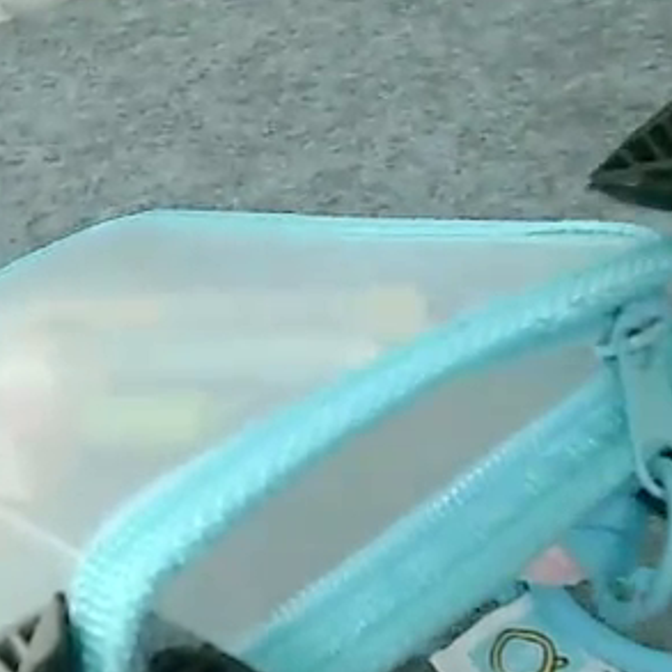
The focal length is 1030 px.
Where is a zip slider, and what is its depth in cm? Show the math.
Position in the image: (636, 340)
Edge pixels: (630, 307), (662, 497)
Span in pixels = √((662 − 630)² + (497 − 307)²) = 193 px
Real span ≈ 2.8 cm
Distance = focal length × real span / span in pixels = 1030 × 2.8 / 193 = 14.9 cm
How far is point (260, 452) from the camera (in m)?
0.122
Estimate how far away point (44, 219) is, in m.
0.325
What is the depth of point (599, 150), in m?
0.285
